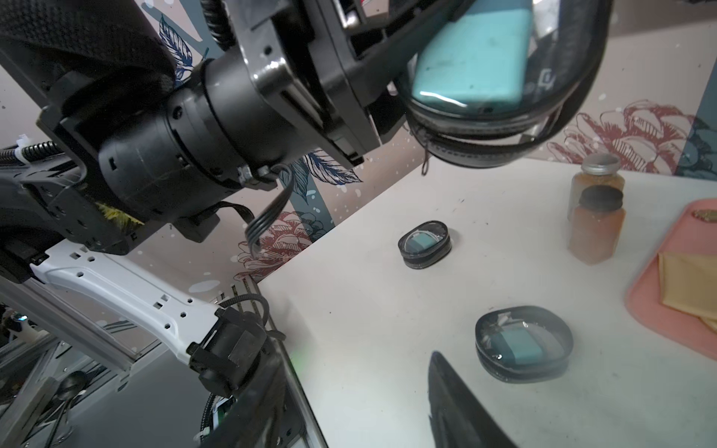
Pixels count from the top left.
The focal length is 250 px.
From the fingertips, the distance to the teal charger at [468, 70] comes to 11.1 cm.
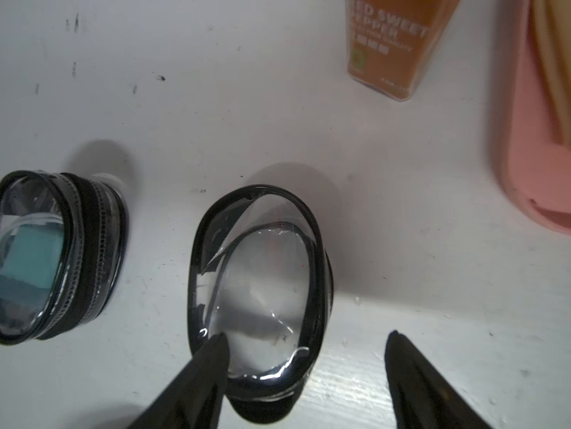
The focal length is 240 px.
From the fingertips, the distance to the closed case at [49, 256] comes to 16.5 cm.
